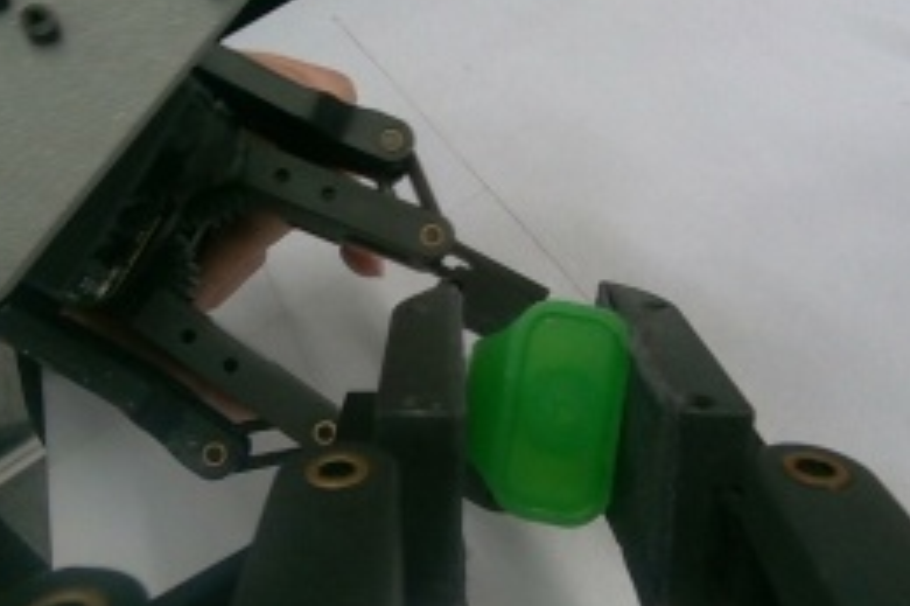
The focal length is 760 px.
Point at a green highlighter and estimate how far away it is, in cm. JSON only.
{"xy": [547, 380], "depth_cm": 9.0}
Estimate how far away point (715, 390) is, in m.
0.079
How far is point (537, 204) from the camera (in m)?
0.284
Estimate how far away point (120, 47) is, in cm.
11.5
